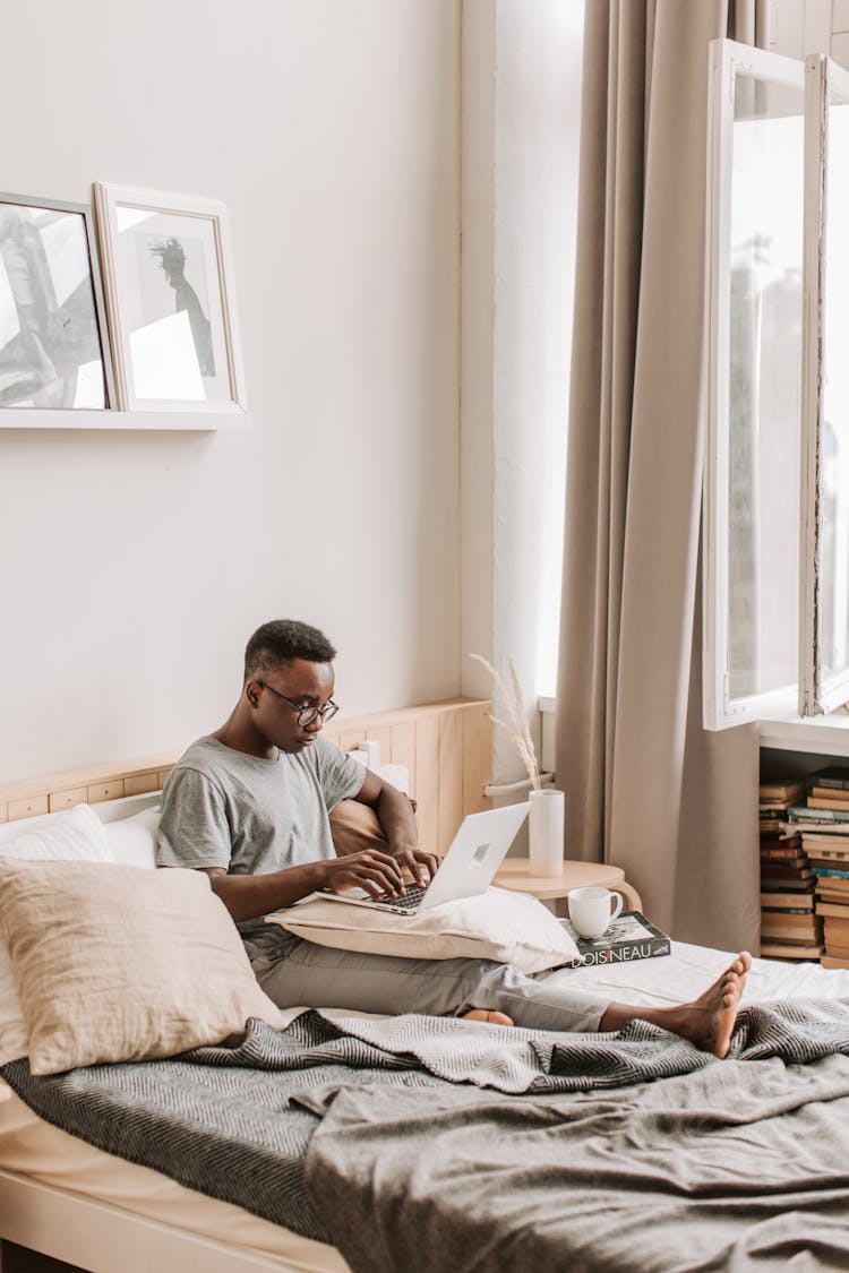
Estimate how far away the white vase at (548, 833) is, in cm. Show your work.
Opposite edges: (547, 788), (547, 879)
Actual size ≈ 20.9 cm
Apparent size = 879 - 788 = 91 px
Focal length ≈ 1410 px
Distance from the camera = focal length · actual size / apparent size = 1410 · 20.9 / 91 = 323.8 cm
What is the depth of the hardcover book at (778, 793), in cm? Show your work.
Opposite edges: (759, 793), (803, 793)
Actual size ≈ 10.8 cm
Apparent size = 803 - 759 = 44 px
Distance from the camera = focal length · actual size / apparent size = 1410 · 10.8 / 44 = 346.1 cm
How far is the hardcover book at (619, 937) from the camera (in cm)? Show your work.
Opposite edges: (570, 966), (671, 951)
Actual size ≈ 19.7 cm
Apparent size = √((671 - 570)² + (966 - 951)²) = 102 px
Distance from the camera = focal length · actual size / apparent size = 1410 · 19.7 / 102 = 272.3 cm
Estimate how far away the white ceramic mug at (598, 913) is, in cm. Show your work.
Opposite edges: (567, 907), (622, 907)
Actual size ≈ 10.8 cm
Apparent size = 622 - 567 = 55 px
Distance from the camera = focal length · actual size / apparent size = 1410 · 10.8 / 55 = 276.9 cm
